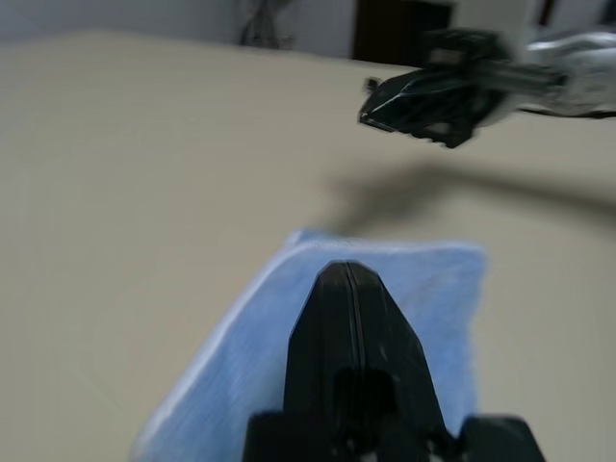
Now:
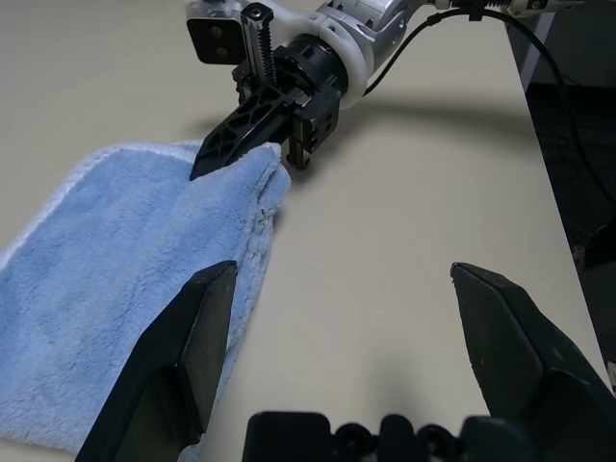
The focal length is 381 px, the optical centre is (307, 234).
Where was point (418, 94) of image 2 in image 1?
[532, 175]
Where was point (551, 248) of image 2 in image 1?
out of view
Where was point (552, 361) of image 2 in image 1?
on the gripper
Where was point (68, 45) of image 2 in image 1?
[149, 87]
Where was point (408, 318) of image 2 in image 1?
out of view
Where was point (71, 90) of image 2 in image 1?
[150, 137]
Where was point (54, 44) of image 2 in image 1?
[136, 85]
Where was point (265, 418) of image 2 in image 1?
on the gripper
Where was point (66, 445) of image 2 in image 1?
out of view
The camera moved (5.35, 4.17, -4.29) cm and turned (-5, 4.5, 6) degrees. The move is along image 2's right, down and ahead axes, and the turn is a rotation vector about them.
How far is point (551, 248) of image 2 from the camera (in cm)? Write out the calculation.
Same point in image 1: out of view, so can't triangulate
Estimated depth ≈ 24.2 cm
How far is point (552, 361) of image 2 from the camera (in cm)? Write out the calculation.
Same point in image 1: it moves with the camera, so can't triangulate
Estimated depth ≈ 7.3 cm
